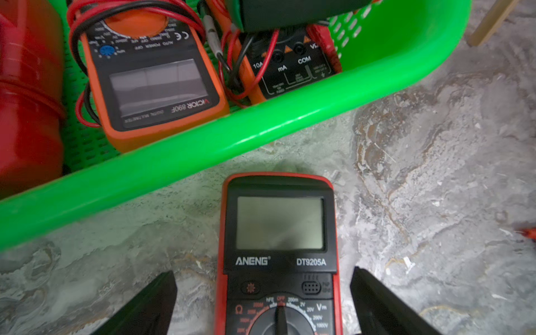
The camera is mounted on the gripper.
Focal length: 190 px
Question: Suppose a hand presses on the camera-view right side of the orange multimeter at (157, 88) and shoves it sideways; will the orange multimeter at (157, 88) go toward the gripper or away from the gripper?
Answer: away from the gripper

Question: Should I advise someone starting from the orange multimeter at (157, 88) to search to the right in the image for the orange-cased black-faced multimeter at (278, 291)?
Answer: yes

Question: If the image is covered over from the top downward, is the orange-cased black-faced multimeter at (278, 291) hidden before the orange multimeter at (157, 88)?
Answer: no

